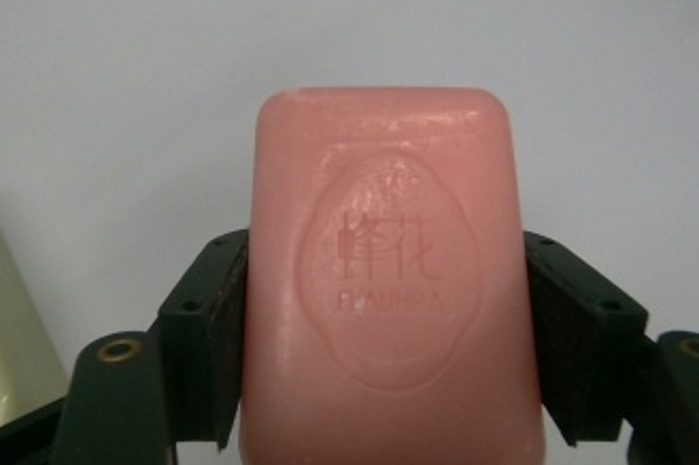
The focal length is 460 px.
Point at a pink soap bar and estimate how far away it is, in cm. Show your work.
Location: (389, 387)
Edge pixels: (249, 288), (525, 288)
Span in pixels = 525 - 249 = 276 px
Actual span ≈ 4.9 cm
Depth = focal length × actual span / span in pixels = 460 × 4.9 / 276 = 8.2 cm
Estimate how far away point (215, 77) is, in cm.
21.1
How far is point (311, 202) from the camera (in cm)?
8.2
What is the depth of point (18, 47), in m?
0.219
